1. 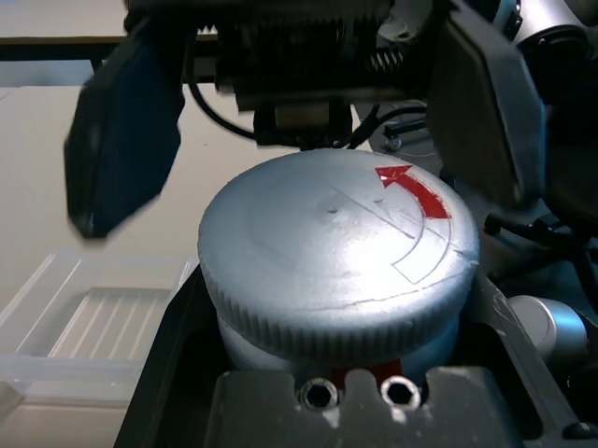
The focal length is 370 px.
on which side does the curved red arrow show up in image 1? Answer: Right.
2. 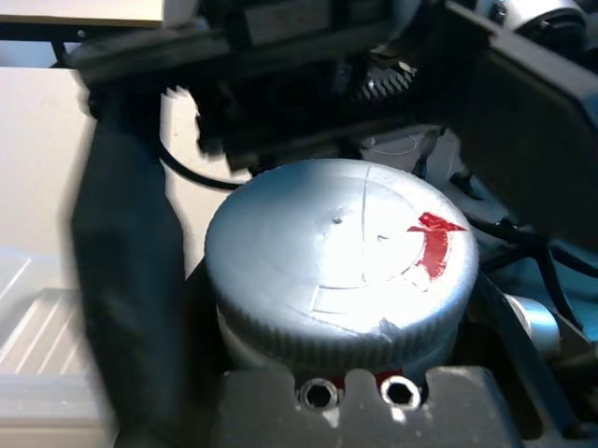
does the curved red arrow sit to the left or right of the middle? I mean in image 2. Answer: Right.
